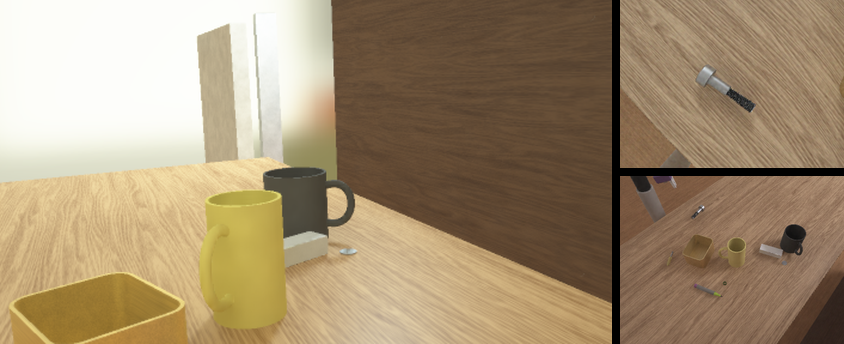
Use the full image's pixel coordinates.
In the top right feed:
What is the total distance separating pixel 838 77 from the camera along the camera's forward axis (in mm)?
292

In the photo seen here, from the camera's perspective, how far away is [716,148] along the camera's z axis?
29.2 cm

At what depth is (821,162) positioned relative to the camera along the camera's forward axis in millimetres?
290

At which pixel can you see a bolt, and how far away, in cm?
(722,87), 27.0 cm

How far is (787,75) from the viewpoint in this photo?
292mm

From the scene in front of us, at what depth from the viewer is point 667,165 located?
605 millimetres
